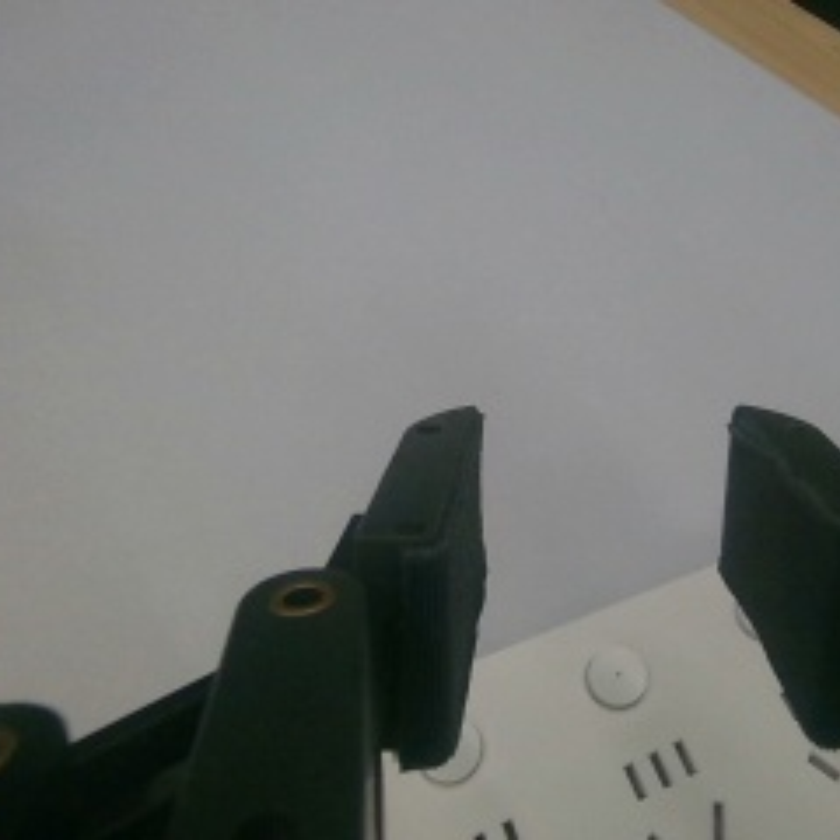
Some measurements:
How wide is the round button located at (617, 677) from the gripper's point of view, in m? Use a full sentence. A grasp on the round button located at (617, 677) requires a jaw opening of about 0.015 m.
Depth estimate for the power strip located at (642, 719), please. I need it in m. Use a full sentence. The estimated depth of the power strip located at (642, 719) from the camera is 0.175 m.
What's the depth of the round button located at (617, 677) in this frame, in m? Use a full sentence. From the viewpoint of this photo, the round button located at (617, 677) is 0.179 m away.
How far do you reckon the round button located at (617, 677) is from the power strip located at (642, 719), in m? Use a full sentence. The round button located at (617, 677) and the power strip located at (642, 719) are 0.011 m apart.
